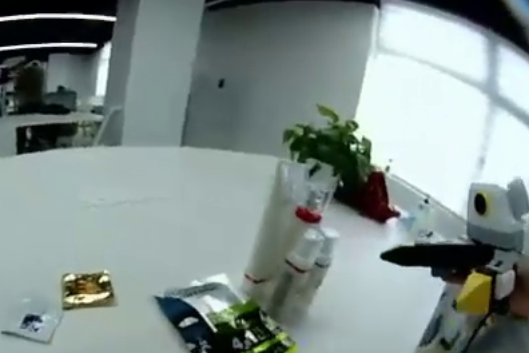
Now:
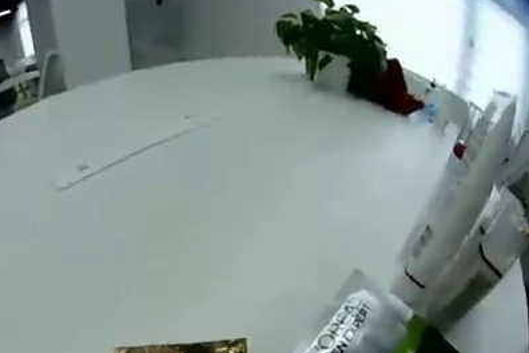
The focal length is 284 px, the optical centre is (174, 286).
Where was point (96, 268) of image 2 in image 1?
[91, 240]
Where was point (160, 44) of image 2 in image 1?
[212, 126]
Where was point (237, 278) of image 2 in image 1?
[153, 260]
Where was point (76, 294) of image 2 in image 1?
[77, 246]
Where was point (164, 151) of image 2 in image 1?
[153, 204]
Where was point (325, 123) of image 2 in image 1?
hidden
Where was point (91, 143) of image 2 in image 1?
[115, 188]
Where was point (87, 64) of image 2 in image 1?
[144, 125]
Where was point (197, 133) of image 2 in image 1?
[179, 199]
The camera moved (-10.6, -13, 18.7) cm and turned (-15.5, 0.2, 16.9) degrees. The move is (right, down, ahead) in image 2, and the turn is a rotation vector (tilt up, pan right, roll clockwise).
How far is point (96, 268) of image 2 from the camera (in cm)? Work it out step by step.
Match in image 1: (91, 240)
Lens distortion: small
With the camera's turn undone = (91, 240) rotated by (15.5, -0.2, -16.9) degrees = (62, 186)
Disparity in y = 186 - 268 = -82 px
Pixels from centre = 186 - 286 = -100 px
Depth = (focal length · move down - pixels from centre · move ahead) / disparity = (284 · (-13) - (-100) · 18.7) / (-82) = (-3692 - (-1870)) / (-82) = -1822 / (-82) = 22.2 cm
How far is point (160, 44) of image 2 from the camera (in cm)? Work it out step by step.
Match in image 1: (212, 126)
Lens distortion: too large to triangulate
Depth by eye ≈ 228.4 cm
